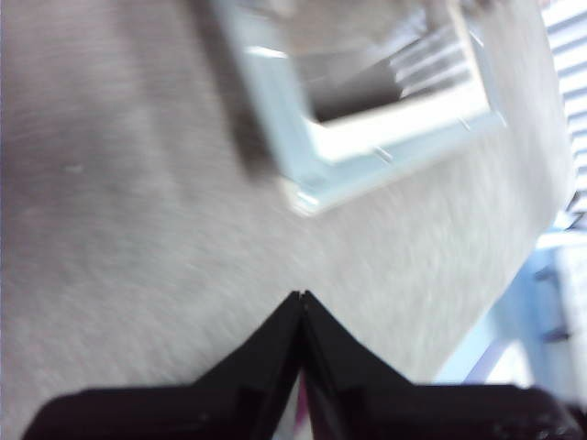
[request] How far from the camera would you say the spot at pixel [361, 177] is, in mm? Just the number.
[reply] 251
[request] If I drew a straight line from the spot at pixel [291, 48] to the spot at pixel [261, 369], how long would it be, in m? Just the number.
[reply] 0.258
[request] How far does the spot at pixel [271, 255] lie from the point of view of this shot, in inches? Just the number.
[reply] 10.3
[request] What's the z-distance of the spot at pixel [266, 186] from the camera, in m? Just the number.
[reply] 0.265
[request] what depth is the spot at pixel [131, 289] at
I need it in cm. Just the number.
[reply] 20.3
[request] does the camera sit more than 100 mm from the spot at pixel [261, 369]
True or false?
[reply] false
